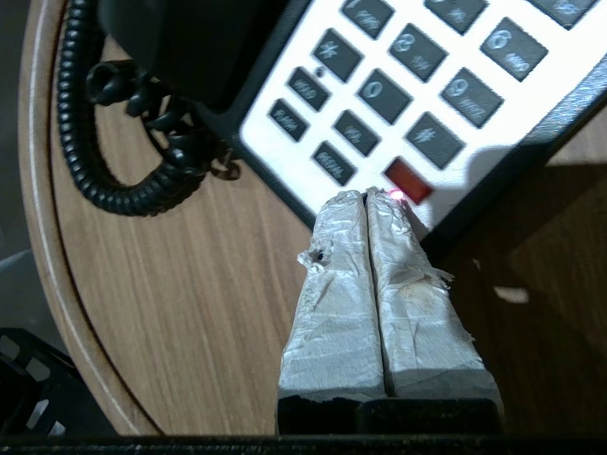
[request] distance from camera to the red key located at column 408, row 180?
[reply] approx. 4.9 inches
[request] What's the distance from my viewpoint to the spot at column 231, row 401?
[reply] approx. 8.1 inches
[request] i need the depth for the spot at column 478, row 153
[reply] approx. 4.5 inches
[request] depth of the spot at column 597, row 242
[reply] approx. 5.0 inches
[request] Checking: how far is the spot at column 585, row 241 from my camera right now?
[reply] approx. 5.1 inches
